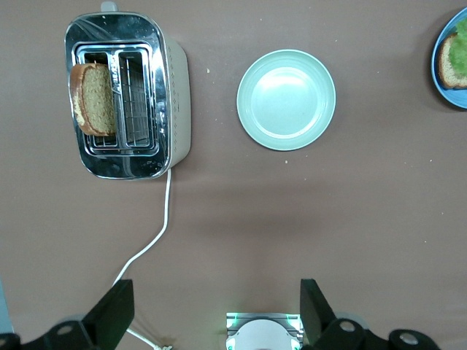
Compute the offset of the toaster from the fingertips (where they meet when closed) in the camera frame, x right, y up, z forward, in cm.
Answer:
(-12.0, 23.2, 24.7)
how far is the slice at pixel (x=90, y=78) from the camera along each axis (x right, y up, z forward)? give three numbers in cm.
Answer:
(-20.6, 14.1, 39.7)
